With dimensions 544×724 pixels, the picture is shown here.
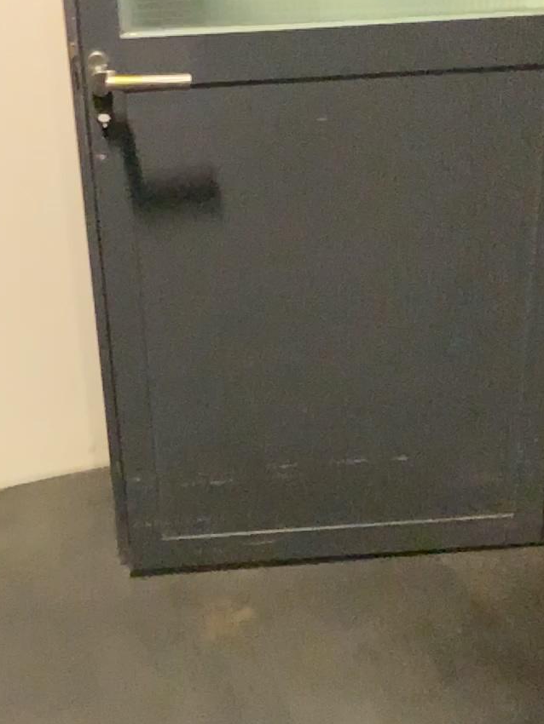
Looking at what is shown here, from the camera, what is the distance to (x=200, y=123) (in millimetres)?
2358

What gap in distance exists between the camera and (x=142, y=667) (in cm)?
246

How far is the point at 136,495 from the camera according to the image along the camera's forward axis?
2647mm

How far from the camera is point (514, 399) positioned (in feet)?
8.71

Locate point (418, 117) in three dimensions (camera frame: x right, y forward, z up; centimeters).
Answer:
(25, 239, 42)

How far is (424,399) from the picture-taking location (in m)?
2.62

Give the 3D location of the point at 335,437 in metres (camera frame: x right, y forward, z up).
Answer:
(0.12, 2.63, -0.15)

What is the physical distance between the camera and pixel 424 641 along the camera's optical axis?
249cm

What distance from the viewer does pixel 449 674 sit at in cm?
241

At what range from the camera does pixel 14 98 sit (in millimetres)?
2793

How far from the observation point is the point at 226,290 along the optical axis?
2.48 meters
